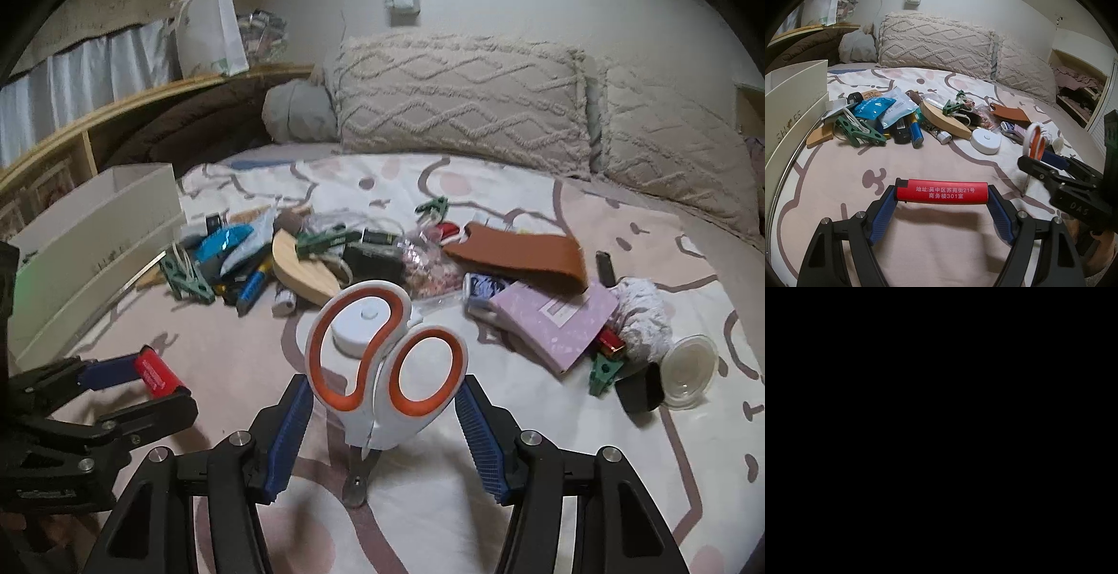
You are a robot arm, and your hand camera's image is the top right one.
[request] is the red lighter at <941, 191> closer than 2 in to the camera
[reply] no
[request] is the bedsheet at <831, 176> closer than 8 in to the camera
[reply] yes
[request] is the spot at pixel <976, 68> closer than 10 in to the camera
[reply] no
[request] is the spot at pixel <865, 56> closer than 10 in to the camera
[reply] no
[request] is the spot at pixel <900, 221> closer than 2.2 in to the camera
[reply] no
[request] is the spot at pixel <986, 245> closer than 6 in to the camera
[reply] yes
